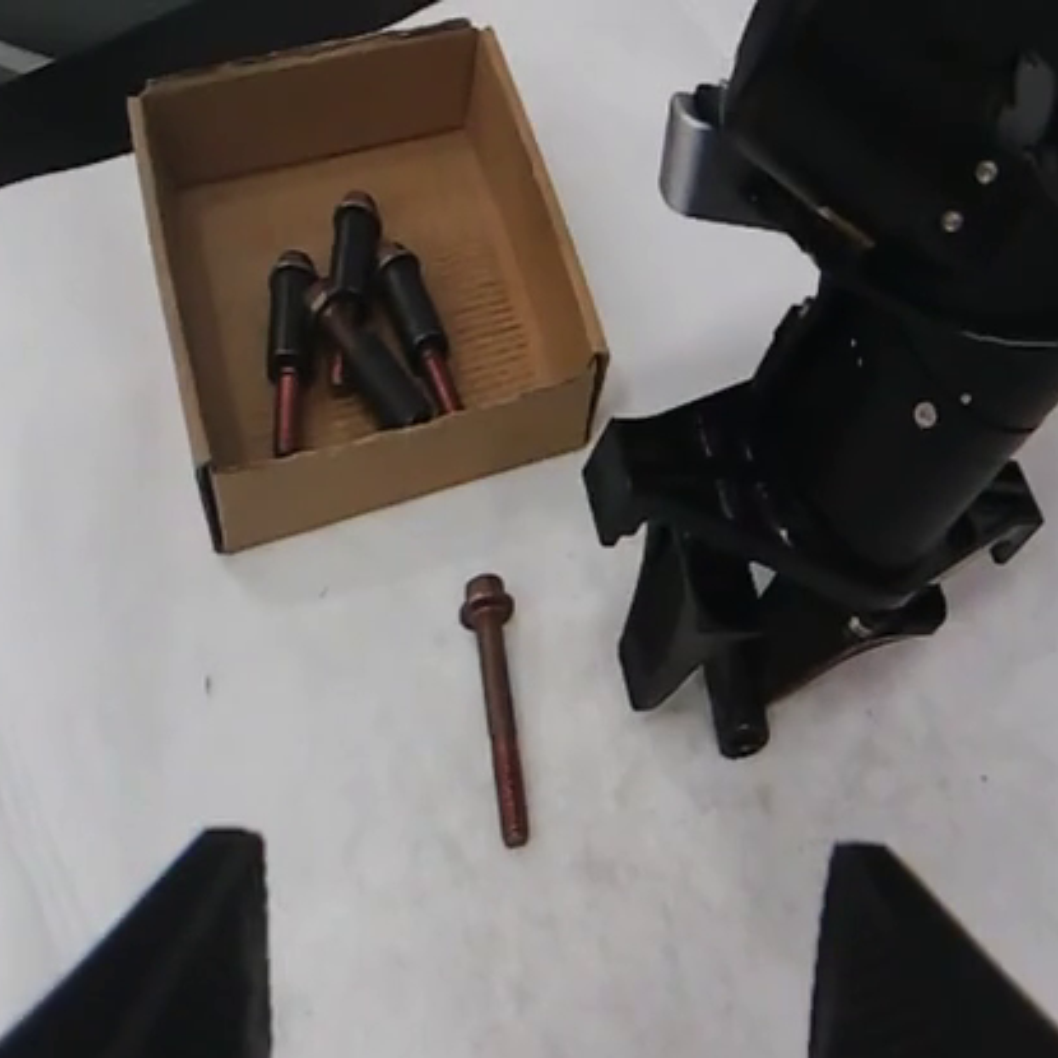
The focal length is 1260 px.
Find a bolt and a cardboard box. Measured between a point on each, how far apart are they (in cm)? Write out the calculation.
Bolt: at (490, 605), depth ≈ 38.3 cm
Cardboard box: at (411, 115), depth ≈ 45.9 cm
Gap in the image plane ≈ 17.8 cm
Depth gap = 45.9 − 38.3 = 7.6 cm
Straight-line distance = √(gap in the image plane² + depth gap²) = √(17.8² + 7.6²) = 19.4 cm
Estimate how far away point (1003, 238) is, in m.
0.24
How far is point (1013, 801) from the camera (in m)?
0.37
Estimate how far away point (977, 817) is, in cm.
36.9
